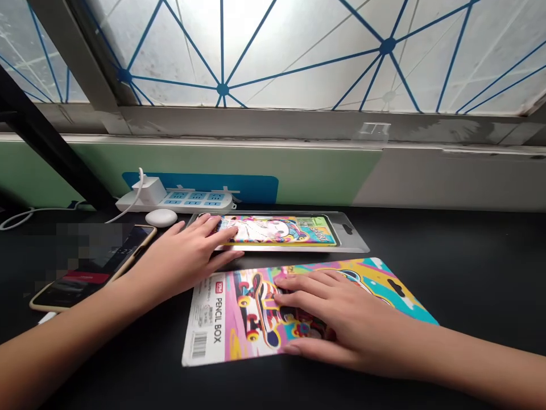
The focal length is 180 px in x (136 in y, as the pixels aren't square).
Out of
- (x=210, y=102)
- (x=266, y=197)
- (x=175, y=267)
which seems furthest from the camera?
(x=266, y=197)

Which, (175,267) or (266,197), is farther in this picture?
(266,197)

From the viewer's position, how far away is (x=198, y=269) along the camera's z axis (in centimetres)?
20.3

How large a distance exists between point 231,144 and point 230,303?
35.8cm

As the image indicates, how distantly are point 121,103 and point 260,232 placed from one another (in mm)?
414

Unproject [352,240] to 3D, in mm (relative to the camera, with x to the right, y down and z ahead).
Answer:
(123, 74, 296)

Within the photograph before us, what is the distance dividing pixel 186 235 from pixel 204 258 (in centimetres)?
5.2

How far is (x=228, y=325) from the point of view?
20.4 cm

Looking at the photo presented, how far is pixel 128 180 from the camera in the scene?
374 mm

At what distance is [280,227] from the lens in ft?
1.012

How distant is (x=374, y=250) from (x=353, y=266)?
0.190 m

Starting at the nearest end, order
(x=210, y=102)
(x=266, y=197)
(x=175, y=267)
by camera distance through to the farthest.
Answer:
(x=175, y=267), (x=210, y=102), (x=266, y=197)

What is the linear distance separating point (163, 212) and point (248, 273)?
21.9 cm

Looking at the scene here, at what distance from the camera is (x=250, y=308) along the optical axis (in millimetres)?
222

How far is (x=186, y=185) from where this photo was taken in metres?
0.397

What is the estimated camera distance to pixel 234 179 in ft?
1.330

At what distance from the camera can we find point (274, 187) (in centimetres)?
41.6

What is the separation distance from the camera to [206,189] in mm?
408

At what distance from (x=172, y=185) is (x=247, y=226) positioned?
235 millimetres

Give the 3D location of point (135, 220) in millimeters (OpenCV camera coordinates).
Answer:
(-304, 46, 373)

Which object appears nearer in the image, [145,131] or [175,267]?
[175,267]

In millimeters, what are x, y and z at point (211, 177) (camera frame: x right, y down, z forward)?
(-140, -84, 392)
